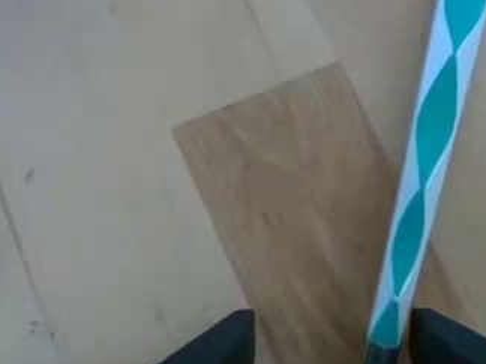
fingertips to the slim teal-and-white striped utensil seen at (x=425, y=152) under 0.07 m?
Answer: Yes.
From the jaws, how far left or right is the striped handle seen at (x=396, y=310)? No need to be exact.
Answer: Right 1 cm.
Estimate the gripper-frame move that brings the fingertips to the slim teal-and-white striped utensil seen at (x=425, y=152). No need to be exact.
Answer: Right 2 cm, up 4 cm, forward 1 cm.
